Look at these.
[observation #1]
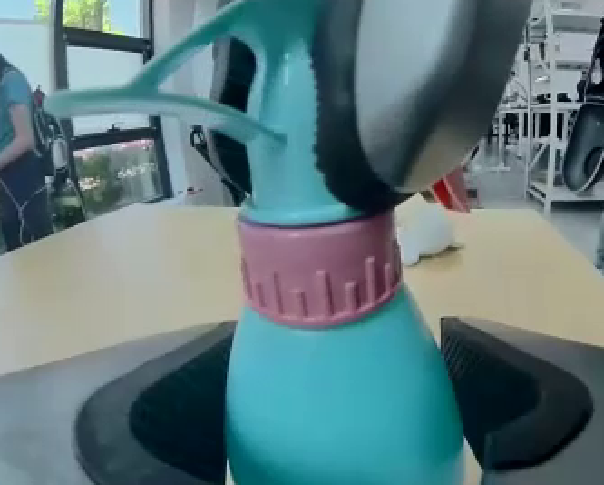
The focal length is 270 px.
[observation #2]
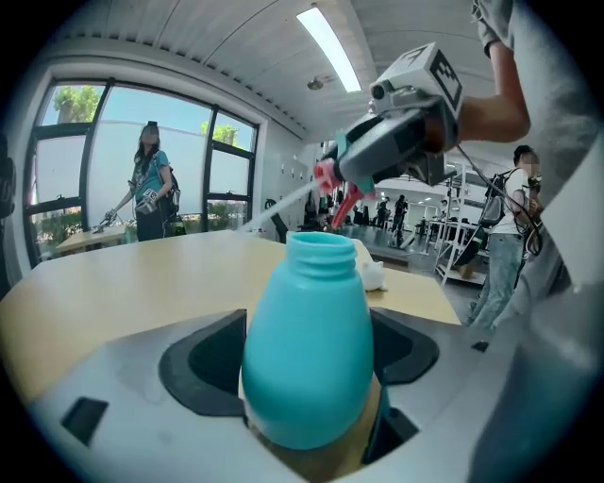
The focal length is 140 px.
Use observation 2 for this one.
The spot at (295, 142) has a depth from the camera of 2.95 meters.
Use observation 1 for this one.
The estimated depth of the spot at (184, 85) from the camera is 2.11 meters.
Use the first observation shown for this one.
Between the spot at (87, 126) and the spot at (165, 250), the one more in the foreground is the spot at (165, 250).
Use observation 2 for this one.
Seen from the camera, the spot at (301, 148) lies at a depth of 3.15 meters.
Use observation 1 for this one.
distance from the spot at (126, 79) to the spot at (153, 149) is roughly 0.71 meters
